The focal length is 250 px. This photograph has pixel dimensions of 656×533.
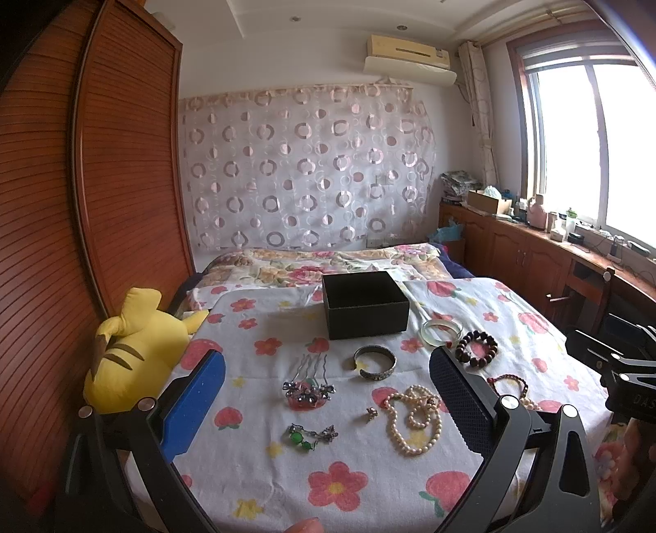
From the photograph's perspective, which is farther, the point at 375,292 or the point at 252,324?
the point at 375,292

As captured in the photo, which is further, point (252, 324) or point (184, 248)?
point (184, 248)

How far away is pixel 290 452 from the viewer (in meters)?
0.211

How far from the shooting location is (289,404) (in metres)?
0.273

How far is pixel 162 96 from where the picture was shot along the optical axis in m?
0.780

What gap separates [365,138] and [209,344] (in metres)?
2.118

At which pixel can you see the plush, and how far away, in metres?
(131, 353), 0.461 metres

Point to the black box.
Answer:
(365, 306)

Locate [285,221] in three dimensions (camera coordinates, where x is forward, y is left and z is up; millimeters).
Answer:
(2172, 372, 512)

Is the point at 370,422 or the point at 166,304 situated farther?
the point at 166,304

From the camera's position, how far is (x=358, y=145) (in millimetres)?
1963

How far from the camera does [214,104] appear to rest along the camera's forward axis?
165.4cm

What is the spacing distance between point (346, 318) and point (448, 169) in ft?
7.798

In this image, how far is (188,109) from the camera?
1624mm

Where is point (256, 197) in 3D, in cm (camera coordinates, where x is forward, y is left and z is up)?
(205.5, 61.5, 71.4)

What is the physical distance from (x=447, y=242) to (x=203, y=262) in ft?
7.218

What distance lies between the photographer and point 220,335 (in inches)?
15.74

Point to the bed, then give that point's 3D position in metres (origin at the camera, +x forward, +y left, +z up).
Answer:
[369,484], at (0.174, -0.039, -0.191)

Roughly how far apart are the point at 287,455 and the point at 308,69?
2.470 meters

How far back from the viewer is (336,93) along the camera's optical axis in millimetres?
1751
